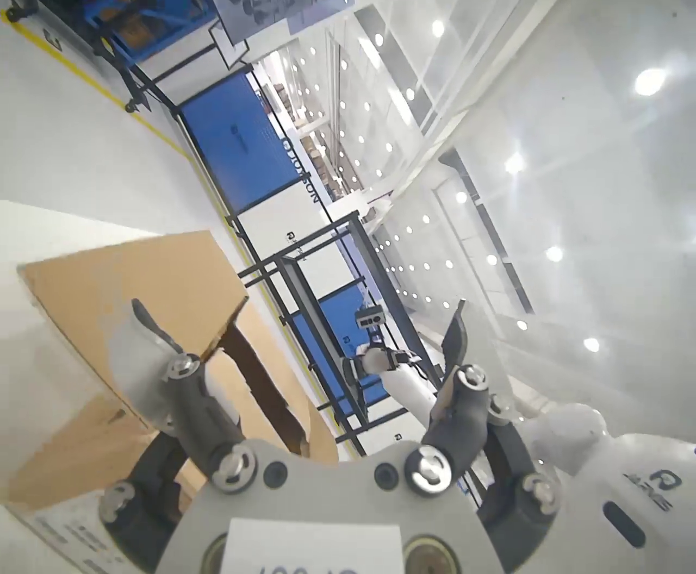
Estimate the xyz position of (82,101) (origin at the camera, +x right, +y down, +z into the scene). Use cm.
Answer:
(-160.1, -121.8, 149.6)

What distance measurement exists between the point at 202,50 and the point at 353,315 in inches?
127.84

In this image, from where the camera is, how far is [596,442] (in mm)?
444

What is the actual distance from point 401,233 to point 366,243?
19.365ft

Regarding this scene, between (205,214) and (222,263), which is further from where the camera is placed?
(205,214)

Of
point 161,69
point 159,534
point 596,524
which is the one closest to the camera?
point 159,534

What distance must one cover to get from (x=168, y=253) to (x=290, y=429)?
30.6cm

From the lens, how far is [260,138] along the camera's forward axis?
3.089 meters

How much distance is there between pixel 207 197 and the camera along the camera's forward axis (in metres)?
2.974

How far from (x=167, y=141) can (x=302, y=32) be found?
2.052 m

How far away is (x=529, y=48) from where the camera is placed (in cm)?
410.8

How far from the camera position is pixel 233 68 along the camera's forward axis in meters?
2.907

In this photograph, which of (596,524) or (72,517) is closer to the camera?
(72,517)

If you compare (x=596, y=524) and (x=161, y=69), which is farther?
(x=161, y=69)

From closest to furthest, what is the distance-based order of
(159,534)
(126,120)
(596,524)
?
(159,534) → (596,524) → (126,120)

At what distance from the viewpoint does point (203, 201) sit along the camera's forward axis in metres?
2.792

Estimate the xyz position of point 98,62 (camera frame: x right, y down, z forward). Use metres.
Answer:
(-1.882, -1.839, 1.847)

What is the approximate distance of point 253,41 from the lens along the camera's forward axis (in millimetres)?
2629

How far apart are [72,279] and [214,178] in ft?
11.604

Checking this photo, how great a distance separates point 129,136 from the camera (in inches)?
74.74

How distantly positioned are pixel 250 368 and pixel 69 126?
6.340 ft

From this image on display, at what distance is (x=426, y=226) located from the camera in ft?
20.657

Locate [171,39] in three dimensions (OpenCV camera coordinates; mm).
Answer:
(-1518, -2374, 2241)
